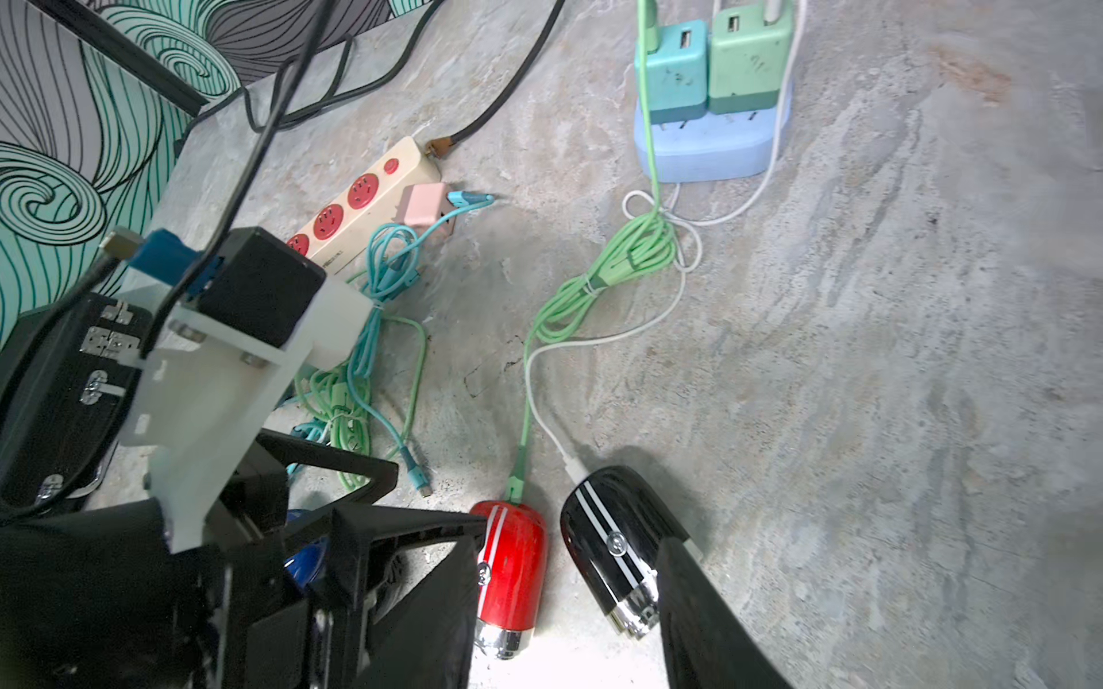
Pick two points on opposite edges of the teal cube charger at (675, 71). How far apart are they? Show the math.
Actual size ≈ 3.5 cm
Opposite edges: (647, 71), (707, 72)
Apparent size = √((707 − 647)² + (72 − 71)²) = 60 px
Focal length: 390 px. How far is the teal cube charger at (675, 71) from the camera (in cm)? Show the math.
Depth = focal length × actual size / apparent size = 390 × 3.5 / 60 = 22.8 cm
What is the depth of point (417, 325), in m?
0.329
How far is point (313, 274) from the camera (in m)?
0.141
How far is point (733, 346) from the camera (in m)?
0.239
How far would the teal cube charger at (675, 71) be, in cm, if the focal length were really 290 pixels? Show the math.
Depth = focal length × actual size / apparent size = 290 × 3.5 / 60 = 16.9 cm
